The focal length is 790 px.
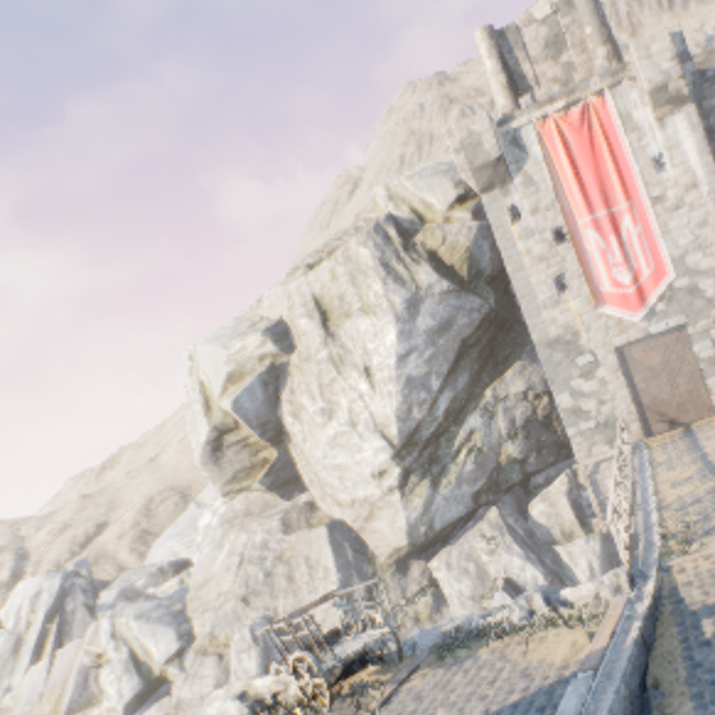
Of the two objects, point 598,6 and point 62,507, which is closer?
point 598,6

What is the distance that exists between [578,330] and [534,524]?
337 inches

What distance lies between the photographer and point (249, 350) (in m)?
40.4

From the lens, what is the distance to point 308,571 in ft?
118

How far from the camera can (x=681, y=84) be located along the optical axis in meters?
29.8

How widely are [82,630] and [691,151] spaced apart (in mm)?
36220

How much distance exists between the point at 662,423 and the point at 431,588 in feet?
40.1

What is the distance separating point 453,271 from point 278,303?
10.0 meters

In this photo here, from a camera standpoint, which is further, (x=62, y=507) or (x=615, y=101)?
(x=62, y=507)

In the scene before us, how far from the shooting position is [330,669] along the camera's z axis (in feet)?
45.5

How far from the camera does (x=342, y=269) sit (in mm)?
37174

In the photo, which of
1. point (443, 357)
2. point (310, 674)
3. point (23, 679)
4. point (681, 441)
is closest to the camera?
point (310, 674)

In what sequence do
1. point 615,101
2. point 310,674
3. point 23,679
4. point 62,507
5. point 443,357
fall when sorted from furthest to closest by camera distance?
point 62,507, point 23,679, point 443,357, point 615,101, point 310,674

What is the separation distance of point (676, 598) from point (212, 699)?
9361mm

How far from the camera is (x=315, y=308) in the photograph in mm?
38369

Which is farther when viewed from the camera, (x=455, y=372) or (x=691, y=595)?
(x=455, y=372)

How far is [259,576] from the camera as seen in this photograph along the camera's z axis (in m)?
37.1

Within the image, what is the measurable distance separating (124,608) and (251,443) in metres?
10.1

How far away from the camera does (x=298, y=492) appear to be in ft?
131

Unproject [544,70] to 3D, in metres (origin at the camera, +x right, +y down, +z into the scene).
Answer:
(8.87, -13.12, 37.07)

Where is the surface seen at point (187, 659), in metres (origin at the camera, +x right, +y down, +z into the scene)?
(-7.42, 13.74, 35.74)

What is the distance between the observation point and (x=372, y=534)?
35.4 m

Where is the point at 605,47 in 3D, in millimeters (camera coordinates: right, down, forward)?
(11309, -13711, 35561)
